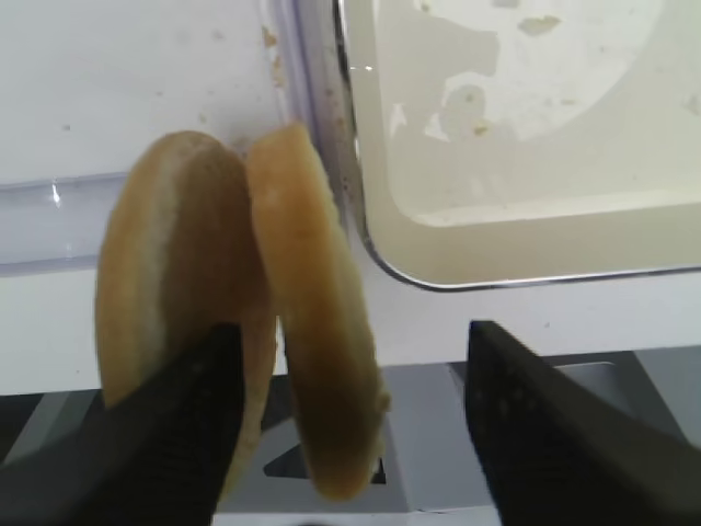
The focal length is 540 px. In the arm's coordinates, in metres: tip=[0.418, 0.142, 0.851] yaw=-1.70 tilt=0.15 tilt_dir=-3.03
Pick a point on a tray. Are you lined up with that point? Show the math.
Tray: at (438, 269)
Where the gripper would land: (356, 361)
Error right in the picture ≈ 0.031 m
Error up in the picture ≈ -0.014 m (measured in the arm's xy plane; from this camera angle, the point appears above the landing spot)
Picture right, in the arm's axes = (cos(yaw), sin(yaw)) = (cos(-1.70), sin(-1.70)) = (-0.129, -0.992)
Picture up, in the arm's axes = (-sin(yaw), cos(yaw)) = (0.992, -0.129)
Move = error right × picture right + error up × picture up = 0.031 × (-0.129, -0.992) + (-0.014) × (0.992, -0.129) = (-0.018, -0.029) m
New position = tip + move = (0.418, 0.142) + (-0.018, -0.029) = (0.400, 0.113) m
Length of the move = √((-0.018)² + (-0.029)²) = 0.034 m
Lined up (within 0.02 m)? 0.034 ≥ 0.02, so no
